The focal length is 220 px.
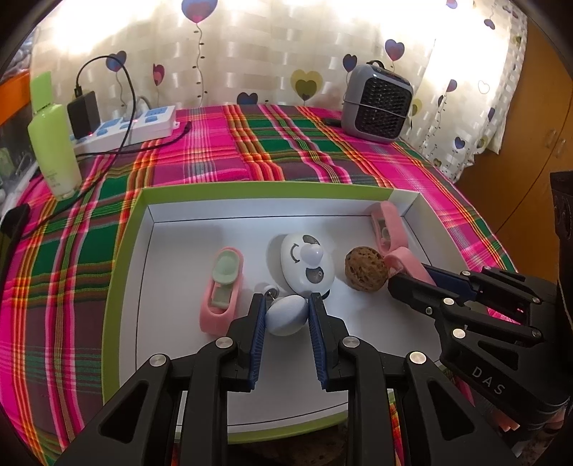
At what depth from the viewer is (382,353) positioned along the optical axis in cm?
7.0

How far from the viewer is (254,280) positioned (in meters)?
0.140

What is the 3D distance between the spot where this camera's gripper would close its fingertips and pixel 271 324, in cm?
2.4

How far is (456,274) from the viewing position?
0.389ft

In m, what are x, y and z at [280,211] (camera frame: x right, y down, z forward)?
(-0.005, -0.025, 0.171)

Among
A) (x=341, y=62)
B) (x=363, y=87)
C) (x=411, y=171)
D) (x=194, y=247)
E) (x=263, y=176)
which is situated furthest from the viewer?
(x=341, y=62)

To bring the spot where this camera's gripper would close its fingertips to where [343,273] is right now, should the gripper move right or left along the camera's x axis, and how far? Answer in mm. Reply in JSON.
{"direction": "right", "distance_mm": 41}

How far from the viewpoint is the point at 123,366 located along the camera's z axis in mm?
75

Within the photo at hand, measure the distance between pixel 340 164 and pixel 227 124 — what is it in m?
0.179

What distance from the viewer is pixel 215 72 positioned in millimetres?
305

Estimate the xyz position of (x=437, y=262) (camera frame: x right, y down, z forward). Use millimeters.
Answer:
(138, 17, 166)

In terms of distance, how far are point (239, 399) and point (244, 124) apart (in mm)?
331

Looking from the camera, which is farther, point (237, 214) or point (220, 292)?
point (237, 214)

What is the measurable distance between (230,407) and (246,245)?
4.21 inches

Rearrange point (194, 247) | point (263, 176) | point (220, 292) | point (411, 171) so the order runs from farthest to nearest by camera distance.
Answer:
point (411, 171) → point (263, 176) → point (194, 247) → point (220, 292)

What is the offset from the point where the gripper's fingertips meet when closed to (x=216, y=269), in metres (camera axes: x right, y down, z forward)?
(-0.038, -0.021, -0.013)

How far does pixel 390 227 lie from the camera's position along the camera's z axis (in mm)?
161

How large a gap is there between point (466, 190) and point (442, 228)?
89.1cm

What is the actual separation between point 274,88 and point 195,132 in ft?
0.764

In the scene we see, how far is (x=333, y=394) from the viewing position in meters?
0.102

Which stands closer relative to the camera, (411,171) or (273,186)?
(273,186)

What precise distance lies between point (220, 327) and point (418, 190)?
294 mm

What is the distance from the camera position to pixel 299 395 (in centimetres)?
10.0

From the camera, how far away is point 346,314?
13.5 cm

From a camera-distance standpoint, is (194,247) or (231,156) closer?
(194,247)

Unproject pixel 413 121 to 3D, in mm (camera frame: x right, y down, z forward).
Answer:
(378, -364, 501)

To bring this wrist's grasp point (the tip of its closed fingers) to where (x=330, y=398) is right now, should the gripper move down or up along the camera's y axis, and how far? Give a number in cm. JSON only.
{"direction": "down", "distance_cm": 5.2}
